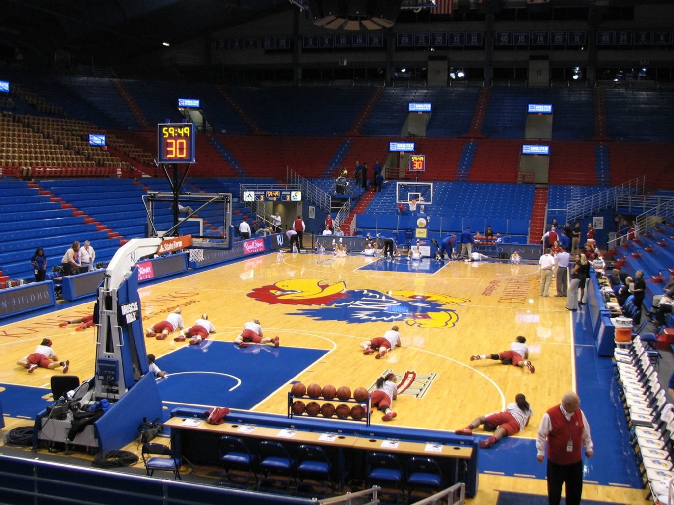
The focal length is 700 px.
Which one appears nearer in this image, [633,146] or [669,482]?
[669,482]

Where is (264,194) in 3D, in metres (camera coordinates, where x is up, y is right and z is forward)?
(3.24, -4.05, 39.39)

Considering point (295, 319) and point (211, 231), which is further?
point (211, 231)

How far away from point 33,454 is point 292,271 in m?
18.8

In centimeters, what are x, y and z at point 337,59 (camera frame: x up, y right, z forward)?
(1496, 7, 5431)

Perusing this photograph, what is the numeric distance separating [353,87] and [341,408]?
150 ft

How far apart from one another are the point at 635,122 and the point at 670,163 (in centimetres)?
521

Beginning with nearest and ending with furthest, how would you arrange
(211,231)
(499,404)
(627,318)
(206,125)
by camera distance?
(499,404) → (627,318) → (211,231) → (206,125)

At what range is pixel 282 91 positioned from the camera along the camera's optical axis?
178ft

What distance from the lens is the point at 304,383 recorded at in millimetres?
14232

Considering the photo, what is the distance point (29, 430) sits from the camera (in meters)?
11.1

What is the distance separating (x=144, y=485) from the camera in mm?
7300

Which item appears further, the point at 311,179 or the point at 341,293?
the point at 311,179

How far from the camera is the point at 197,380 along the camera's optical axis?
14486mm

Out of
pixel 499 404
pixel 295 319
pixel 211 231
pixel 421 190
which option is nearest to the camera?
pixel 499 404

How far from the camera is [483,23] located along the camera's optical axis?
51.0 metres

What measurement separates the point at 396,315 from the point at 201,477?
11.8 meters

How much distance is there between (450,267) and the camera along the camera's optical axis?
31.6 m

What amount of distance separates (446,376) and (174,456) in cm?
665

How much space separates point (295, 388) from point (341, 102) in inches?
1725

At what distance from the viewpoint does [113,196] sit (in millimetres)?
33625

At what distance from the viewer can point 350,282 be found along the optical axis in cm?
2680

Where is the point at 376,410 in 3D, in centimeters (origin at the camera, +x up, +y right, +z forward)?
(-286, 72, 1268)
